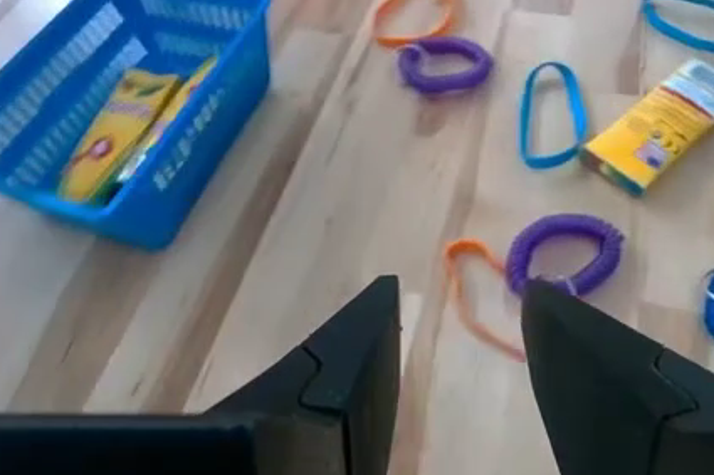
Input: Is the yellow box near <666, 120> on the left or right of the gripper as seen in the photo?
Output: right
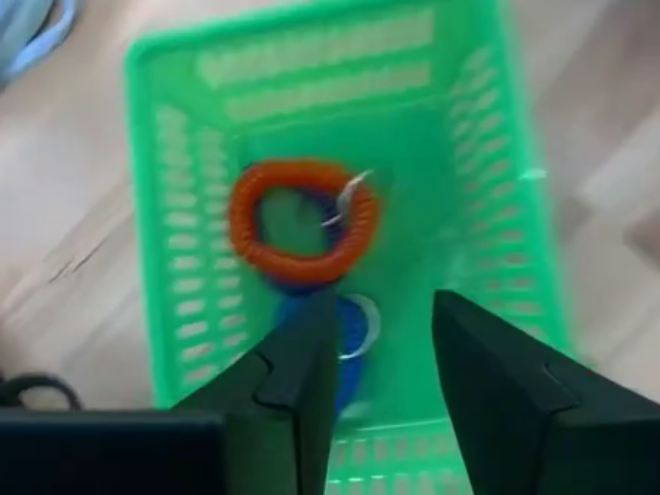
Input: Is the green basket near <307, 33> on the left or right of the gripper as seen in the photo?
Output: left
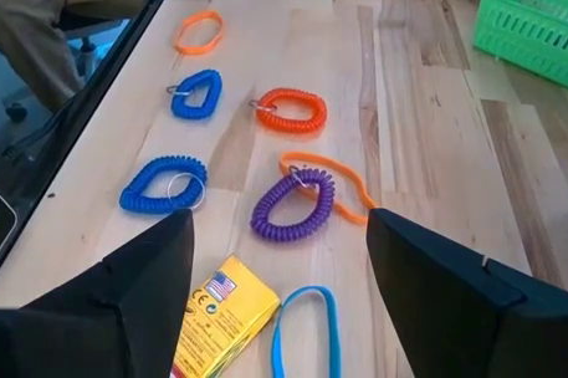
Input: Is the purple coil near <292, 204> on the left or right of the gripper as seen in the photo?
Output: right
